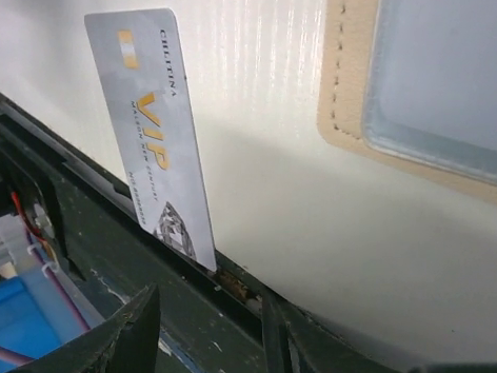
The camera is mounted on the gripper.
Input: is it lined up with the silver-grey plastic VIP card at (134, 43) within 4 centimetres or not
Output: no
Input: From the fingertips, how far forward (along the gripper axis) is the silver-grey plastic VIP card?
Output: about 4.9 centimetres
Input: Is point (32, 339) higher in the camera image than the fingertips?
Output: no
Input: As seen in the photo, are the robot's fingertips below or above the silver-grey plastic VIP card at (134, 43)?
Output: below
